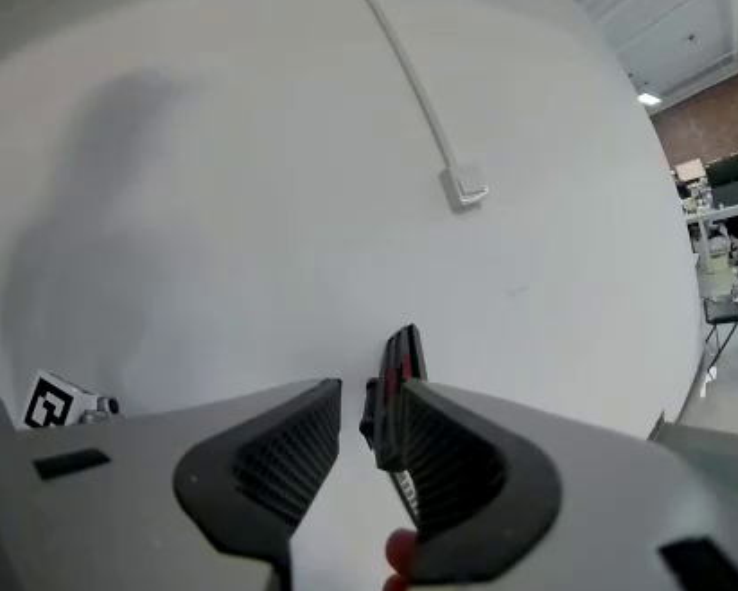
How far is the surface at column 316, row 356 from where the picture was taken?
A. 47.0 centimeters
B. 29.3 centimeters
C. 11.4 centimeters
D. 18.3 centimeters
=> A.
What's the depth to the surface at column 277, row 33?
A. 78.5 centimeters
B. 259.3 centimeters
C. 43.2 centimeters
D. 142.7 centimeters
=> C.
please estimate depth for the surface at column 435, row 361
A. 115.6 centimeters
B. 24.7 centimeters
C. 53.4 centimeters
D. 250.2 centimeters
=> C.
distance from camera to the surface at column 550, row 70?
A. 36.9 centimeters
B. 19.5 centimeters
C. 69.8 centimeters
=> C.
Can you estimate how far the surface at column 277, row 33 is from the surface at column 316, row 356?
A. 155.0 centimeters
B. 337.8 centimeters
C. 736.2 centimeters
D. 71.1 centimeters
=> D.
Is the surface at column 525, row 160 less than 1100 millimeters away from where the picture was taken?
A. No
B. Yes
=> B.
